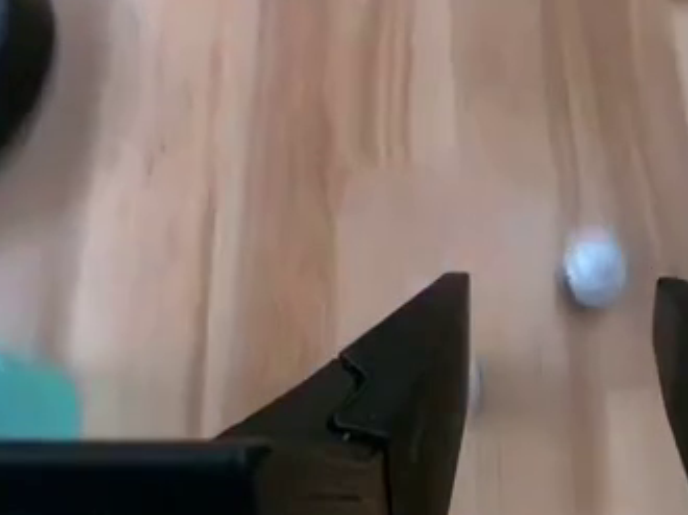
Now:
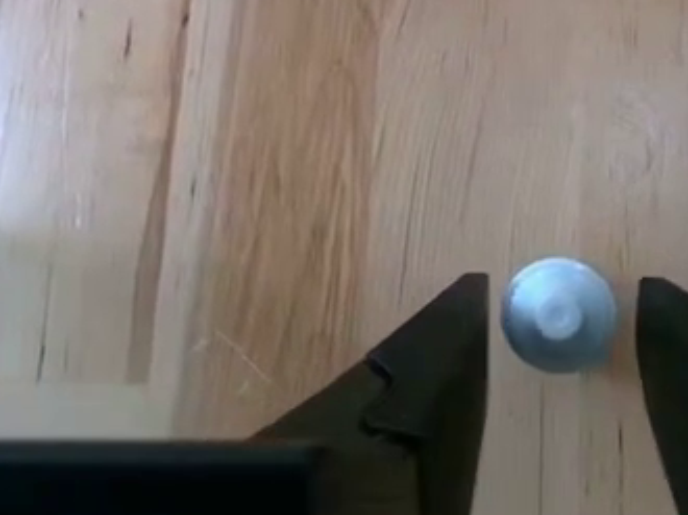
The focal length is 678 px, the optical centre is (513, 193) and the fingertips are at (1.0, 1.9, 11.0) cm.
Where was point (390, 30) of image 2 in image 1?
[344, 223]
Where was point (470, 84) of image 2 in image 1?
[395, 252]
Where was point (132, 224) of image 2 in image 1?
[182, 351]
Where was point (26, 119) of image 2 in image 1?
[106, 293]
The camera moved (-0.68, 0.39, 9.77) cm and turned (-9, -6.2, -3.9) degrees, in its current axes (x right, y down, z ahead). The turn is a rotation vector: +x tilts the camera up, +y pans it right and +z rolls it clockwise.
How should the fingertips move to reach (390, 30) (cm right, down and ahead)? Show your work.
In image 1: (344, 223)
Lens distortion: small
Corrected for the turn = (344, 223) rotated by (9, 6.2, 3.9) degrees = (421, 108)
Parallax in y = 108 - 30 = 78 px
Pixels from centre = 108 - 193 = -85 px
Depth = (focal length * move down - pixels from centre * move ahead) / parallax = (678 * 0.39 - (-85) * 9.77) / 78 = (264.42 - (-830.45)) / 78 = 1094.87 / 78 = 14.0 cm
Right of the camera = (x - centre x) * depth / focal length = (390 - 513) * 14.0 / 678 = -2.5 cm
Down from the camera = (y - centre y) * depth / focal length = (30 - 193) * 14.0 / 678 = -3.4 cm
Offset = (right, down, depth) - fingertips = (-2.5, -3.4, 14.0) - (1.0, 1.9, 11.0) = (-3.5, -5.3, 3.0) cm
If I closed now, would that point be between the fingertips? no
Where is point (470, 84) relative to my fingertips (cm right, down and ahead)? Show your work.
In image 1: (395, 252)
Lens distortion: small
Corrected for the turn = (395, 252) rotated by (9, 6.2, 3.9) degrees = (470, 140)
Parallax in y = 140 - 84 = 56 px
Pixels from centre = 140 - 193 = -53 px
Depth = (focal length * move down - pixels from centre * move ahead) / parallax = (678 * 0.39 - (-53) * 9.77) / 56 = (264.42 - (-517.81)) / 56 = 782.23 / 56 = 14.0 cm
Right of the camera = (x - centre x) * depth / focal length = (470 - 513) * 14.0 / 678 = -0.9 cm
Down from the camera = (y - centre y) * depth / focal length = (84 - 193) * 14.0 / 678 = -2.3 cm
Offset = (right, down, depth) - fingertips = (-0.9, -2.3, 14.0) - (1.0, 1.9, 11.0) = (-1.9, -4.2, 3.0) cm
If I closed now, would that point be between the fingertips? no
